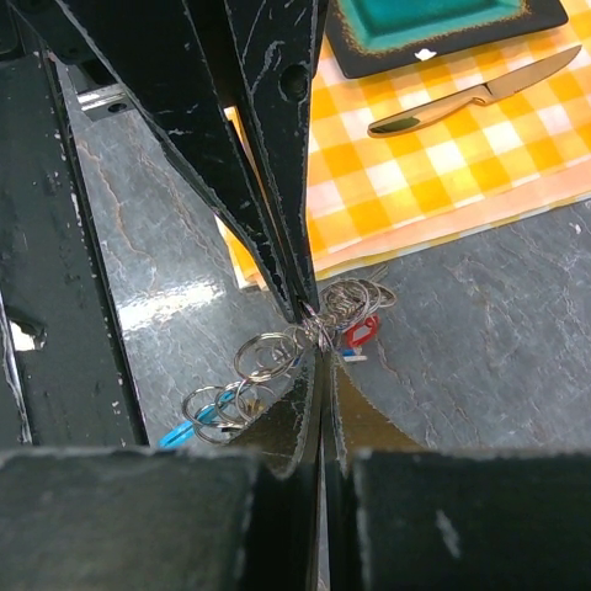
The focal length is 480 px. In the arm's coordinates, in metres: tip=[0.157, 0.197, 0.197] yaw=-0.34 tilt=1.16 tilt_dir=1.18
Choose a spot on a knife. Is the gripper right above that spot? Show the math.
Knife: pixel (502, 86)
Where the gripper would land: (297, 405)
Gap right in the picture: about 0.167 m
Gap up in the picture: about 0.256 m
Picture right, in the arm's axes = (cos(yaw), sin(yaw)) = (cos(-0.34), sin(-0.34)) = (0.943, -0.333)
Picture up, in the arm's axes = (-sin(yaw), cos(yaw)) = (0.333, 0.943)
Move = gap right * picture right + gap up * picture up = 0.167 * (0.943, -0.333) + 0.256 * (0.333, 0.943) = (0.243, 0.186) m
New position = tip + move = (0.157, 0.197) + (0.243, 0.186) = (0.400, 0.383) m
Length of the move = sqrt(0.243^2 + 0.186^2) = 0.306 m
Lined up (within 0.02 m)? 0.306 >= 0.02, so no
